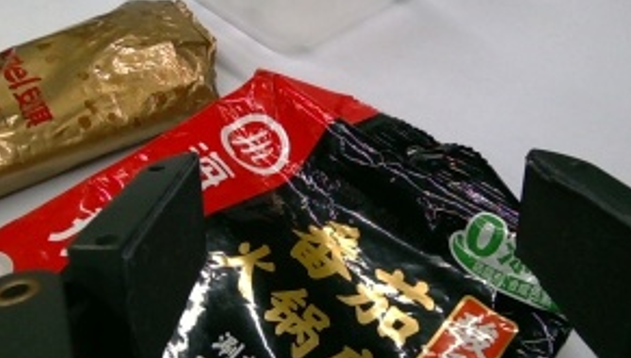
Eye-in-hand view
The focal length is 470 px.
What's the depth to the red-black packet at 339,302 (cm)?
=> 13.9
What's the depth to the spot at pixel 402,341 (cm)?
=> 13.4
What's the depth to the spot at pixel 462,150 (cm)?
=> 17.6
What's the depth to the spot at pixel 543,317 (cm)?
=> 13.5
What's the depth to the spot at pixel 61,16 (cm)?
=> 26.8
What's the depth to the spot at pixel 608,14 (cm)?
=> 31.2
